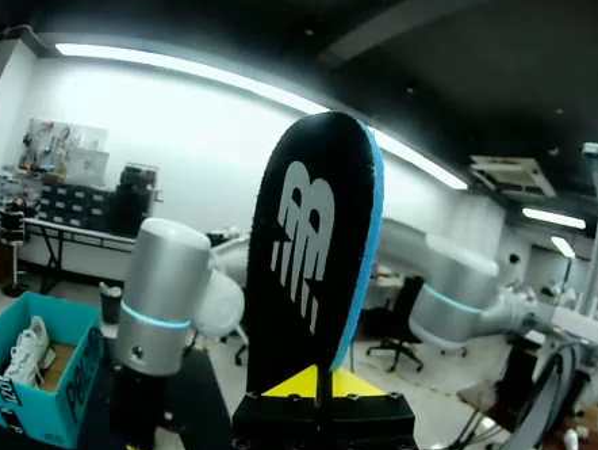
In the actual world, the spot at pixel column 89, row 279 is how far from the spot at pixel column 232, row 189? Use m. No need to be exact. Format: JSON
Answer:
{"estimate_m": 2.0}
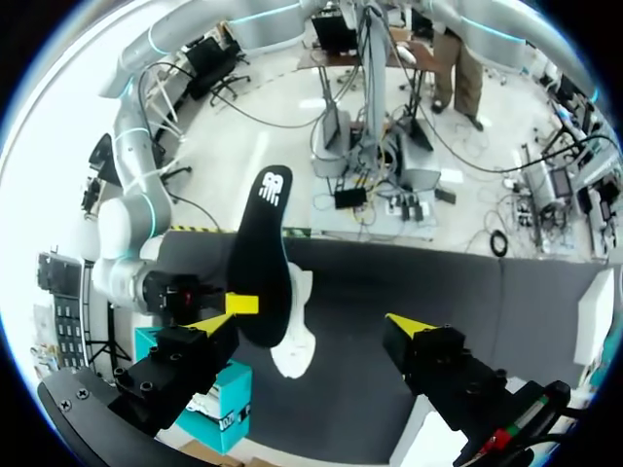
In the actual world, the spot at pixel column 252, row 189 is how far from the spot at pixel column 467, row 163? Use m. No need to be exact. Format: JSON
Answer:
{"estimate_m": 1.7}
